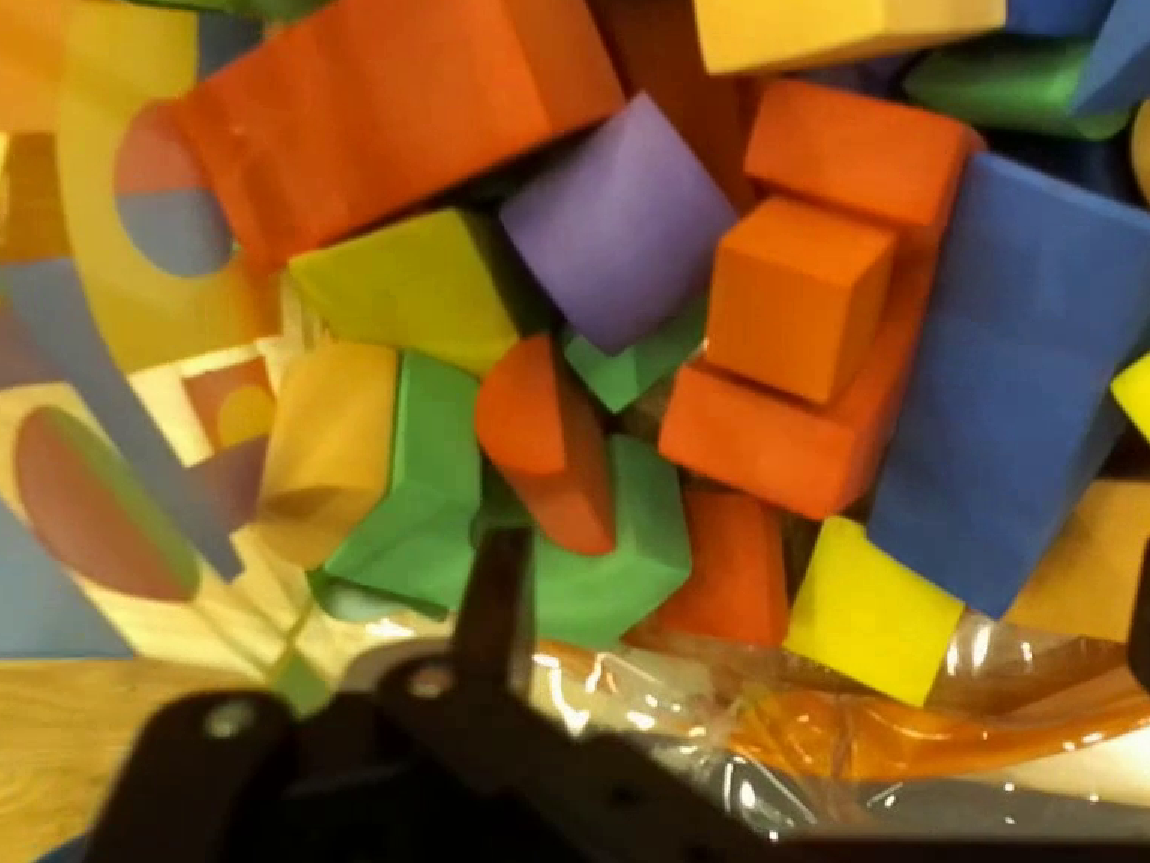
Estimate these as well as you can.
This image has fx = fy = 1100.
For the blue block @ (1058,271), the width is 4.2cm.
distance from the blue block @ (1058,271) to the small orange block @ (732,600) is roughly 11.0cm
